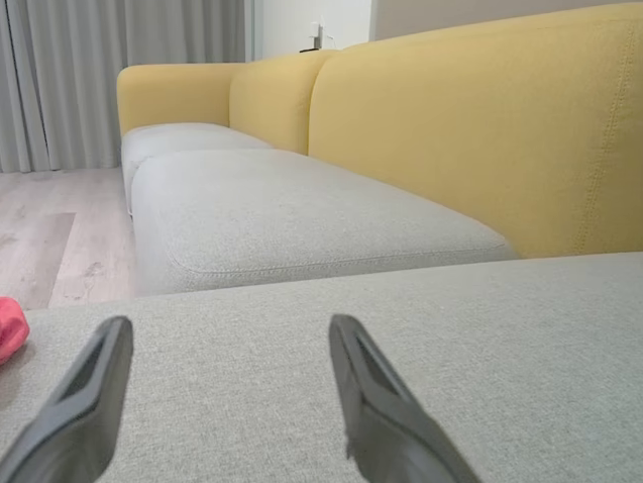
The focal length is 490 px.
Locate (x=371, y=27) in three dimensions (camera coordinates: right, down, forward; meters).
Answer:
(0.178, -0.798, 1.994)

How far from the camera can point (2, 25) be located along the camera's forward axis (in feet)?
10.008

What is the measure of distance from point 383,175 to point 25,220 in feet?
5.481

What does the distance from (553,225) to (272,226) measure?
437mm

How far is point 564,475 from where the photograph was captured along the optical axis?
26.0 centimetres

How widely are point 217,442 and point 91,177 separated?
3.258 m

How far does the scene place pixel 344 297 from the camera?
0.456 meters

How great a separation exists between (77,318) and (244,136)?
1.753 meters

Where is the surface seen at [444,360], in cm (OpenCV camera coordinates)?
(8.3, 8.2, 35.0)

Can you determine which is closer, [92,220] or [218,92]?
[92,220]

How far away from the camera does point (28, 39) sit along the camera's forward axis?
10.293 ft

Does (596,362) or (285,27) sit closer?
(596,362)

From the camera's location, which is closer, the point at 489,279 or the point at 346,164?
the point at 489,279

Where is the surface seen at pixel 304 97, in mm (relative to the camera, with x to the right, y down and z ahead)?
(-67, -501, 1797)

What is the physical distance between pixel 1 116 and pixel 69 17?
819 mm

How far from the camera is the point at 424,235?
30.98 inches

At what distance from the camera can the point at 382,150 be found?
131.1 centimetres

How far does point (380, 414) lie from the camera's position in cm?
8.0

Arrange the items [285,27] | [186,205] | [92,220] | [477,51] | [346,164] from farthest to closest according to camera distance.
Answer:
1. [285,27]
2. [92,220]
3. [346,164]
4. [477,51]
5. [186,205]

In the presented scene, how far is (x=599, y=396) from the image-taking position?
324 millimetres

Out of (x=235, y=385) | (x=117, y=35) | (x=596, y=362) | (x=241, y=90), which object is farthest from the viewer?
(x=117, y=35)

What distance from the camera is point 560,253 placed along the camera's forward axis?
2.743 feet

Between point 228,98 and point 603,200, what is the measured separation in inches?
93.03
